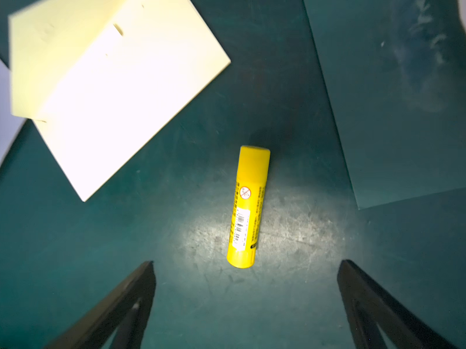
Operator: Sliding the dark green paper envelope straight sideways out of the frame, which way is the longer trip, left or right?
a: left
b: right
Robot: a
Operator: From the camera's point of view, which way should the gripper move to get away from the dark green paper envelope, right or left?
a: left
b: right
Robot: a
